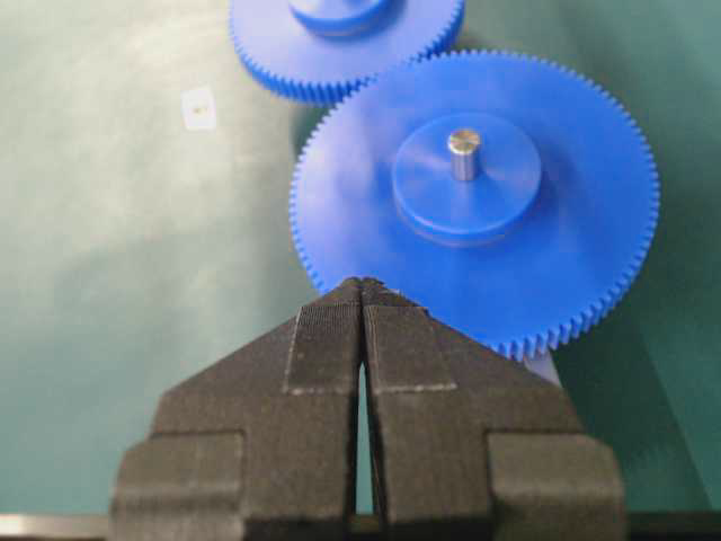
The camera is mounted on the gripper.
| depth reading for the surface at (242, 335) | 33.4cm |
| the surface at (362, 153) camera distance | 31.0cm |
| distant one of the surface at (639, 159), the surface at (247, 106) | the surface at (247, 106) |
